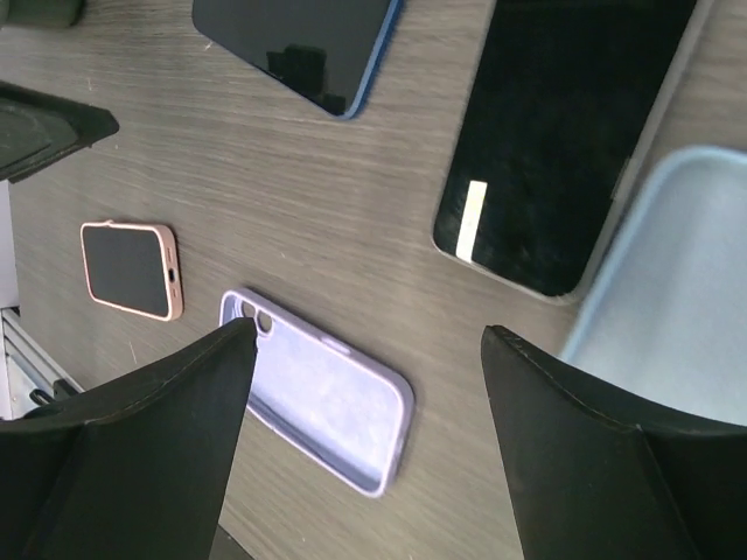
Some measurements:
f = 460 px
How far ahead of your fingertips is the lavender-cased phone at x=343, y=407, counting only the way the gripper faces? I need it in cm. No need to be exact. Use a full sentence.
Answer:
The along-axis distance from the fingertips to the lavender-cased phone at x=343, y=407 works out to 3 centimeters.
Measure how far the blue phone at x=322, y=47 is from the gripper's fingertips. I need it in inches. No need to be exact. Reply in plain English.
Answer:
Straight-line range from the fingertips to the blue phone at x=322, y=47: 6 inches.
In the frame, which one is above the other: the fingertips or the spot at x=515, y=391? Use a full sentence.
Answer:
In the frame, the fingertips are above the spot at x=515, y=391.
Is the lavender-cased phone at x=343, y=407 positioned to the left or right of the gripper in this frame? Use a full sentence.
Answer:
The lateral correction needed for the lavender-cased phone at x=343, y=407 is to the left.
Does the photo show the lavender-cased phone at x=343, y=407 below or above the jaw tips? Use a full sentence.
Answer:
In the photo, the lavender-cased phone at x=343, y=407 is below the jaw tips.
